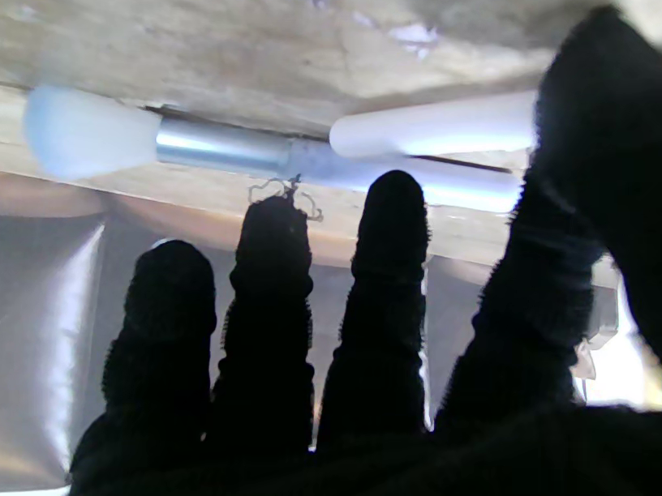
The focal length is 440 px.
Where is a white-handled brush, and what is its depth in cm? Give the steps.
Pixel: (90, 136)
Endpoints: (83, 178), (96, 95)
Span in pixels = √((96 - 83)² + (178 - 95)²) = 84 px
Physical span ≈ 2.4 cm
Distance from the camera = focal length × physical span / span in pixels = 440 × 2.4 / 84 = 12.6 cm
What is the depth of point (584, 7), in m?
0.064
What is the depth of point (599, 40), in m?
0.062
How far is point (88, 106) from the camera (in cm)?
12.5
